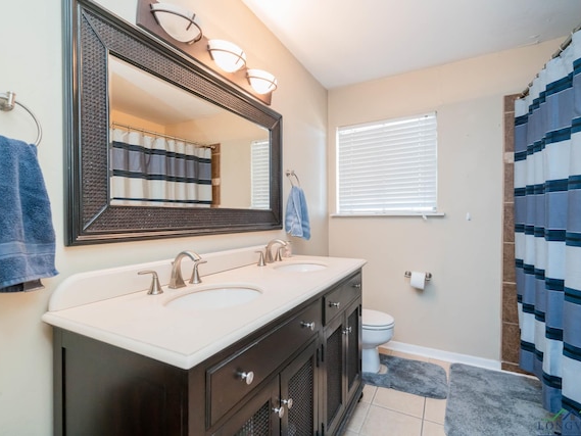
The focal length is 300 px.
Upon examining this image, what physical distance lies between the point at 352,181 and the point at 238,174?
1356 mm

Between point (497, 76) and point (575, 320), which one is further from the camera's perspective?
point (497, 76)

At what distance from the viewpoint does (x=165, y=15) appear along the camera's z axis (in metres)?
1.14

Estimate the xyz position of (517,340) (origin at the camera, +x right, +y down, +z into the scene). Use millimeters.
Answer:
(1612, 874, 2162)

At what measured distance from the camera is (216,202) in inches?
57.5

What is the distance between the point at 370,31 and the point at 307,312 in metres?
1.81

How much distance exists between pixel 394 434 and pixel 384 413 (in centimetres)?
17

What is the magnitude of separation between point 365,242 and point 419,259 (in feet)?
1.47

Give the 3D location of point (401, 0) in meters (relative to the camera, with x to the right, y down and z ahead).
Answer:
(0.61, -1.20, 1.65)

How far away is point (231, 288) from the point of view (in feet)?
4.00

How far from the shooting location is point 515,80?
2.16 meters

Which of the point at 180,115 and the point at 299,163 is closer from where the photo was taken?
the point at 180,115

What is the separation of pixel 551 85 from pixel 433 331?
1813 millimetres

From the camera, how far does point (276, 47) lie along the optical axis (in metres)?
1.98

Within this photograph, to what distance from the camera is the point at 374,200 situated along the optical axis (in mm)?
2591

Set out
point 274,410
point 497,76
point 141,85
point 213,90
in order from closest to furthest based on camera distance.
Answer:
point 274,410 < point 141,85 < point 213,90 < point 497,76

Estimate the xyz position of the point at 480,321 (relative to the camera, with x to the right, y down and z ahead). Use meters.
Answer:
(1.42, 0.77, 2.27)

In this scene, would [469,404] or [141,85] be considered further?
[469,404]

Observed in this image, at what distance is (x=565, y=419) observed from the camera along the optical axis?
1.34m

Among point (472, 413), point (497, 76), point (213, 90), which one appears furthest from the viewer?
point (497, 76)

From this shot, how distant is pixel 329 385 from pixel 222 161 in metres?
1.19

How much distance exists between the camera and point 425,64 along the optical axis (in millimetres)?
2350

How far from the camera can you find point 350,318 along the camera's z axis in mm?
1644
